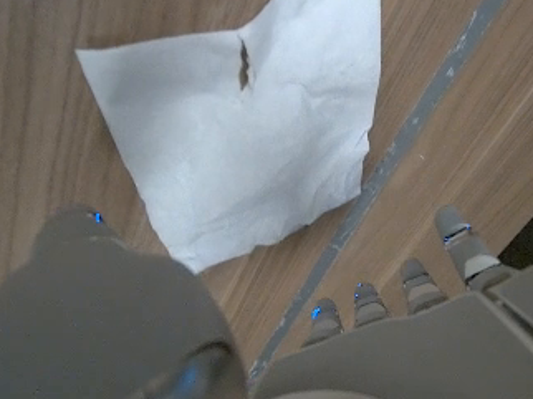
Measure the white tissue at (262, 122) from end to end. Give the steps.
Physical size ≈ 15.4 cm
Edge pixels: (126, 164), (376, 88)
Apparent size = √((376 − 126)² + (164 − 88)²) = 261 px
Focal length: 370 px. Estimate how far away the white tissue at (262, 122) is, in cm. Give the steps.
Distance from the camera = focal length × physical size ÷ apparent size = 370 × 15.4 ÷ 261 = 21.8 cm
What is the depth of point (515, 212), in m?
0.421
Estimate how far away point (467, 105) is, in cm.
28.3
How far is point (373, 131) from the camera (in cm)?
25.9
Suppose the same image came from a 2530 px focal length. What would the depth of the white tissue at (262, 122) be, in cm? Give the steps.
Distance from the camera = focal length × physical size ÷ apparent size = 2530 × 15.4 ÷ 261 = 149.3 cm
